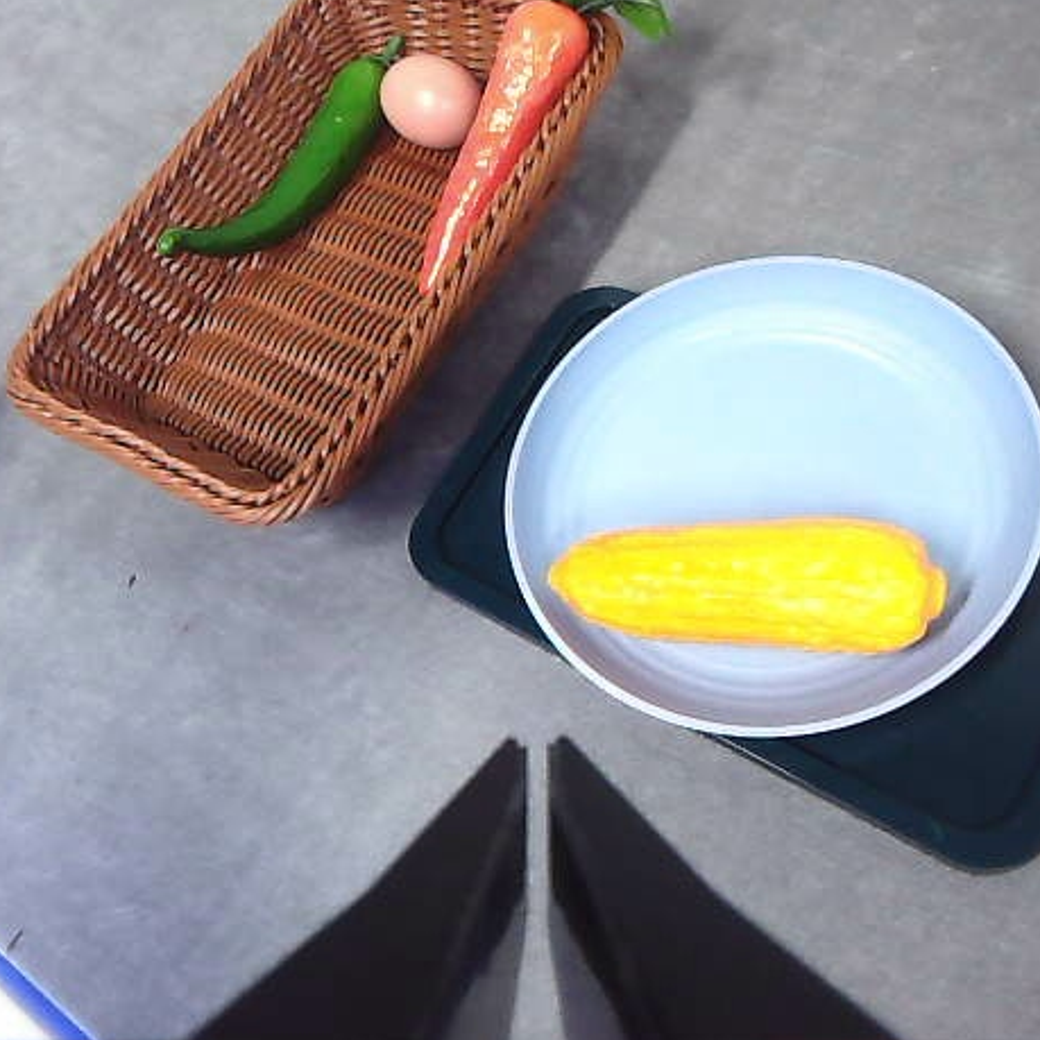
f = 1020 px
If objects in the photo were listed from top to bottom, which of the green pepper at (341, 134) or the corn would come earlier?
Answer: The green pepper
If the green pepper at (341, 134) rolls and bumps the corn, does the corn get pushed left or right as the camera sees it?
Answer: Right
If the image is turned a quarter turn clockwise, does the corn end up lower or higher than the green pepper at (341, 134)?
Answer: Lower
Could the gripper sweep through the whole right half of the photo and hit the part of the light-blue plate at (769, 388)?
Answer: Yes
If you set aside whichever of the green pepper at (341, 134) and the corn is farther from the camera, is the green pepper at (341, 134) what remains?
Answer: No
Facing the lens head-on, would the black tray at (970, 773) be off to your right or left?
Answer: Left
